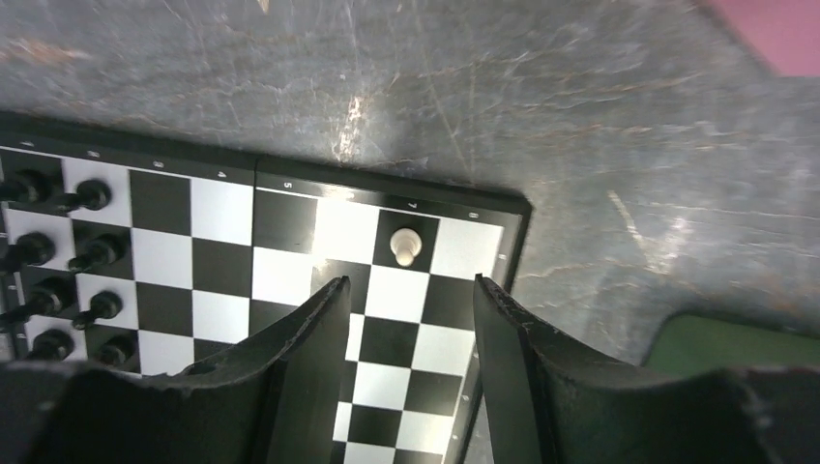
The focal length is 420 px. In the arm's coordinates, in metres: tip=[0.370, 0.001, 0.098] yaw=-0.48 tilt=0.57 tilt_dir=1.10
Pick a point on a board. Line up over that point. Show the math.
Board: pixel (246, 226)
Where the gripper would land: (413, 227)
Gap right in the picture: about -0.087 m
Gap up in the picture: about 0.000 m
Picture right, in the arm's axes = (cos(yaw), sin(yaw)) = (cos(-0.48), sin(-0.48)) = (0.887, -0.462)
Picture up, in the arm's axes = (-sin(yaw), cos(yaw)) = (0.462, 0.887)
Move = gap right * picture right + gap up * picture up = -0.087 * (0.887, -0.462) + 0.000 * (0.462, 0.887) = (-0.077, 0.040) m
New position = tip + move = (0.370, 0.001) + (-0.077, 0.040) = (0.293, 0.041) m
Distance to move = sqrt((-0.077)^2 + 0.040^2) = 0.087 m
Lined up already (within 0.02 m)? 0.087 >= 0.02, so no
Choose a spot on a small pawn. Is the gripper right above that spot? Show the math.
Small pawn: pixel (106, 304)
Where the gripper would land: (413, 227)
Gap right in the picture: about -0.168 m
Gap up in the picture: about -0.043 m
Picture right, in the arm's axes = (cos(yaw), sin(yaw)) = (cos(-0.48), sin(-0.48)) = (0.887, -0.462)
Picture up, in the arm's axes = (-sin(yaw), cos(yaw)) = (0.462, 0.887)
Move = gap right * picture right + gap up * picture up = -0.168 * (0.887, -0.462) + (-0.043) * (0.462, 0.887) = (-0.169, 0.039) m
New position = tip + move = (0.370, 0.001) + (-0.169, 0.039) = (0.201, 0.040) m
Distance to move = sqrt((-0.169)^2 + 0.039^2) = 0.173 m
Lined up (within 0.02 m)? 0.173 >= 0.02, so no
